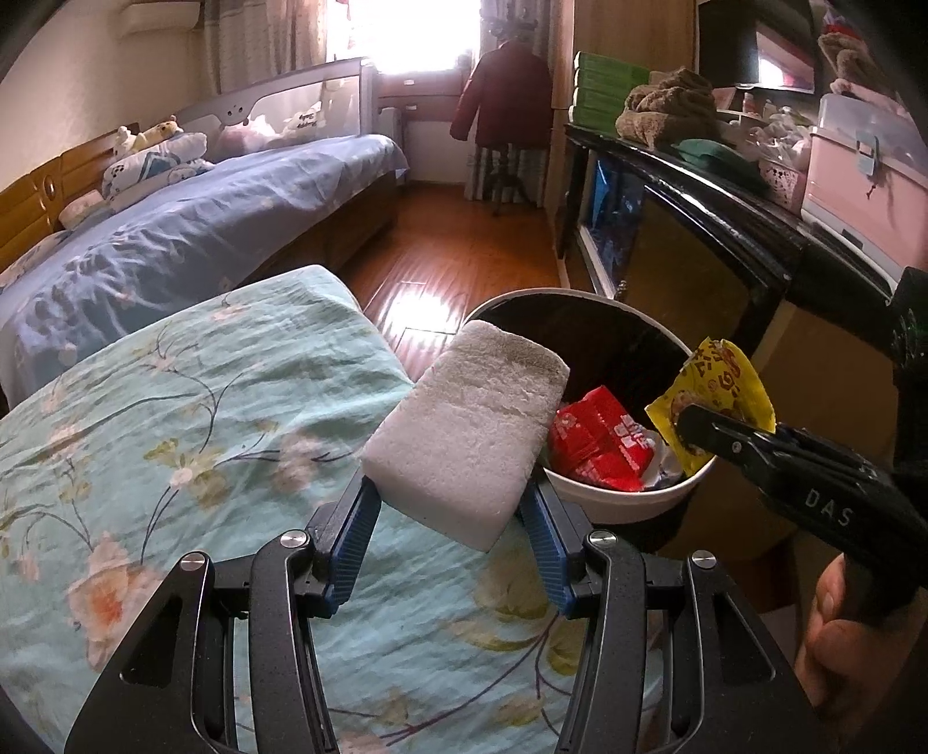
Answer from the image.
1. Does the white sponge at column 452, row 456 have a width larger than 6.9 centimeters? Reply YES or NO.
NO
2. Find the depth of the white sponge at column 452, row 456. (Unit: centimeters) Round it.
10 centimeters
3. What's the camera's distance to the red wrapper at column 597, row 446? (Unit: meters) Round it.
0.19 meters
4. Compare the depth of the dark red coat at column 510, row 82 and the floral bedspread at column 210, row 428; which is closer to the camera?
the floral bedspread
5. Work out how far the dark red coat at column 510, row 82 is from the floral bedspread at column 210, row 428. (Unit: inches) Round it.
82 inches
